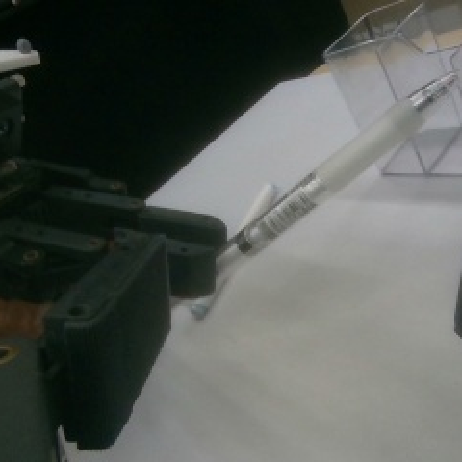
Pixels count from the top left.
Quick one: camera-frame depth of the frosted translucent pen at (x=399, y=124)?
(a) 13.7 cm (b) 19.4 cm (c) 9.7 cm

a

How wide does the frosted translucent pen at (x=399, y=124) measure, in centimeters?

1.1 cm

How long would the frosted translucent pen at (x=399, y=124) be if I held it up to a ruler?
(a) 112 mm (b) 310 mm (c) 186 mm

a

